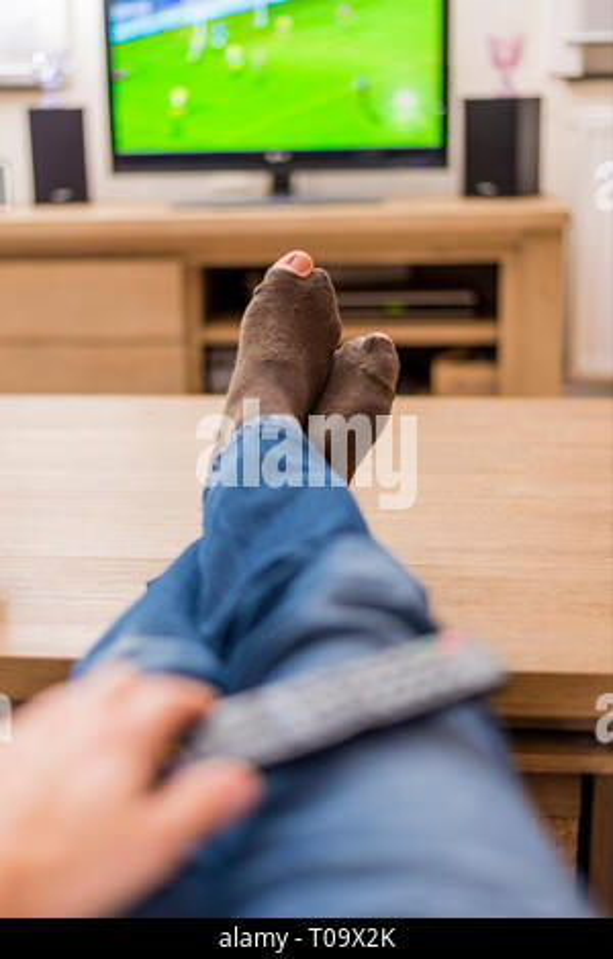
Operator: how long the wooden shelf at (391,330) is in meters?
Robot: 0.65 m
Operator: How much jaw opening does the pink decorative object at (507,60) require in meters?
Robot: 0.07 m
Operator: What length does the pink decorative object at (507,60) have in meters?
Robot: 0.13 m
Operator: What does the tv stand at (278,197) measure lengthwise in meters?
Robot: 0.47 m
